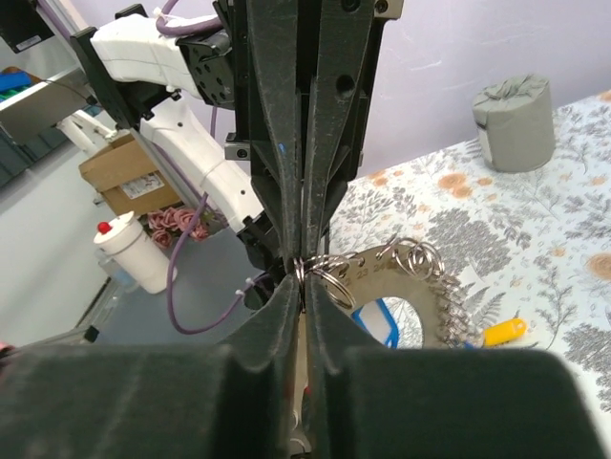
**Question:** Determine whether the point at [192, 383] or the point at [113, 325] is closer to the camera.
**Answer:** the point at [192, 383]

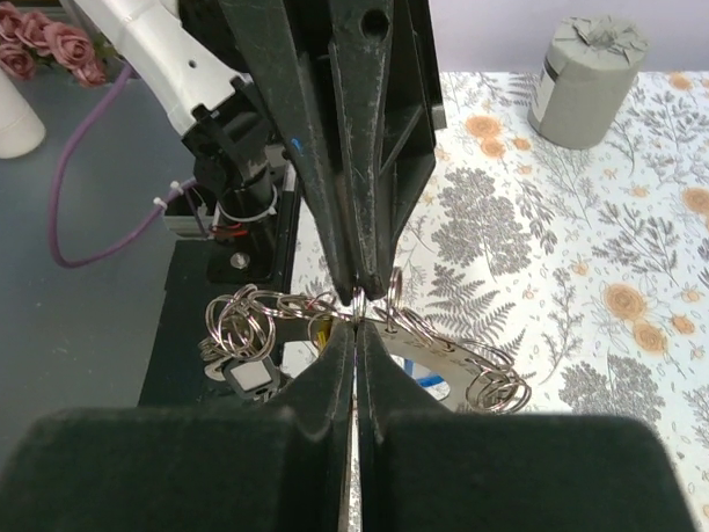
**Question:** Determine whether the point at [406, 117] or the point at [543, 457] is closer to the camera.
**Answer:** the point at [543, 457]

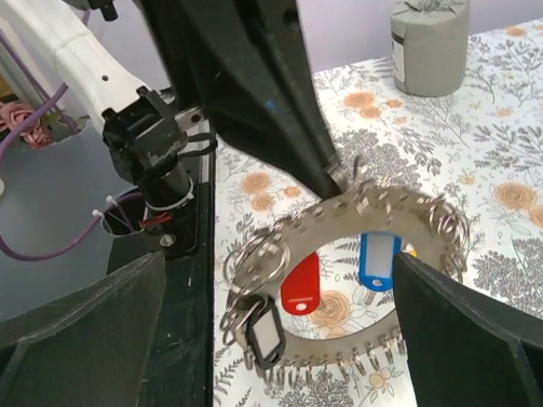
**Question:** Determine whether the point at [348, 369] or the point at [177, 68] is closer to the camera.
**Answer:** the point at [177, 68]

